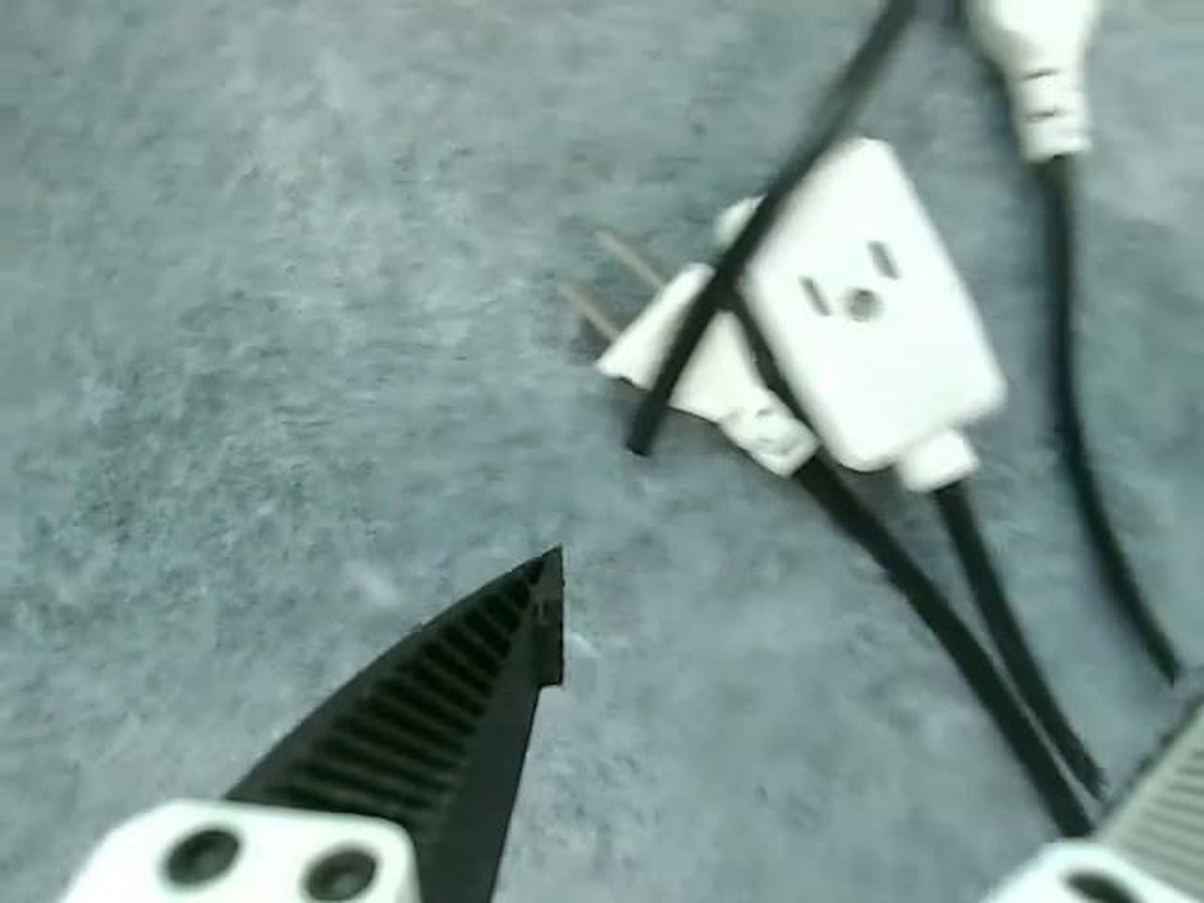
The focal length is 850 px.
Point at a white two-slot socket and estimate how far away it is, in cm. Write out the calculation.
Pixel: (855, 290)
Opposite edges: (799, 189), (932, 440)
Size in pixels = sqrt((932 - 799)^2 + (440 - 189)^2) = 284 px
Physical size ≈ 4.6 cm
Distance from the camera = focal length * physical size / size in pixels = 850 * 4.6 / 284 = 13.8 cm
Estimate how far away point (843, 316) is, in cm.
13.8
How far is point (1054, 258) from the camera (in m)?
0.149
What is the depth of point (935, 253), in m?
0.136
